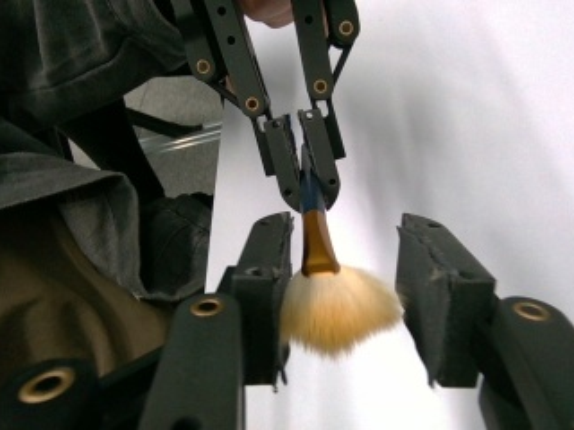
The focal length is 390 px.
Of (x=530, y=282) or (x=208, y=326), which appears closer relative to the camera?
(x=208, y=326)

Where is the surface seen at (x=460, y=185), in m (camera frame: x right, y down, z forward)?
(0.107, -0.018, 0.235)

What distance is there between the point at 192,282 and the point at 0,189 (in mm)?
159

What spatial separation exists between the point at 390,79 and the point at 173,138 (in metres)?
1.095

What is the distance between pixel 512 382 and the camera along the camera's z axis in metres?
0.061

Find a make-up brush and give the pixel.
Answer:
(338, 309)

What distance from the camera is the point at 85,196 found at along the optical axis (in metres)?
0.346

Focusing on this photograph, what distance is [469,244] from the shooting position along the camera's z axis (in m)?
0.214

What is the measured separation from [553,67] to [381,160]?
0.137 m

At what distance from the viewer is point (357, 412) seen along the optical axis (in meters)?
0.188

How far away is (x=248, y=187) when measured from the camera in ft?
0.952

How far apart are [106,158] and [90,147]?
2.1cm

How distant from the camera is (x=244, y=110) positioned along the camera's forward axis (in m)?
0.152

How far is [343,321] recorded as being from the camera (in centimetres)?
7.3

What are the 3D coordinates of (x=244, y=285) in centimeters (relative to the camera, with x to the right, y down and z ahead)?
(-0.8, 1.3, 7.3)

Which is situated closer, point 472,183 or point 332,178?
point 332,178

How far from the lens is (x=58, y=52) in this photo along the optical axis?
0.977 ft

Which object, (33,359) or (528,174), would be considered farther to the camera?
(33,359)
